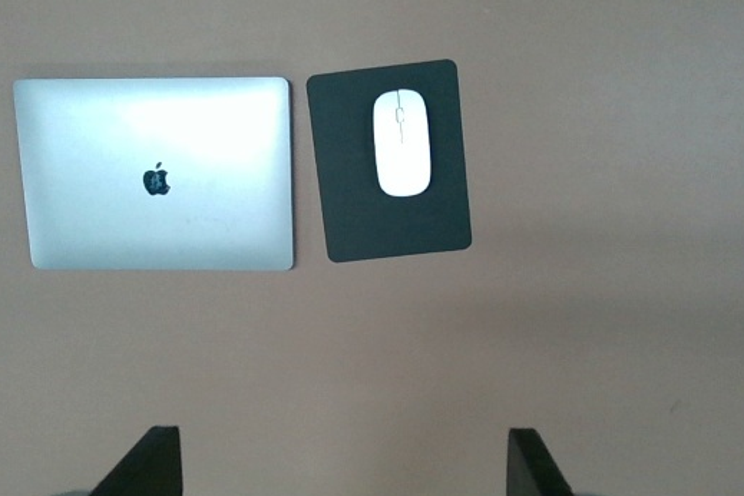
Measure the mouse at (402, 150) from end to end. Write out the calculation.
Physical span ≈ 11.2 cm
Edges: (397, 91), (406, 195)
Span in pixels = sqrt((406 - 397)^2 + (195 - 91)^2) = 104 px
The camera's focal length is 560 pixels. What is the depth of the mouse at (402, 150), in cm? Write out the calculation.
Distance = focal length * physical span / span in pixels = 560 * 11.2 / 104 = 60.3 cm
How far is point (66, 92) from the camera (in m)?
0.608
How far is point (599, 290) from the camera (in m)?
0.638
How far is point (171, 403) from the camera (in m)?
0.670
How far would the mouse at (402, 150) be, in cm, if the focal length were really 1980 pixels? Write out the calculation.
Distance = focal length * physical span / span in pixels = 1980 * 11.2 / 104 = 213.2 cm
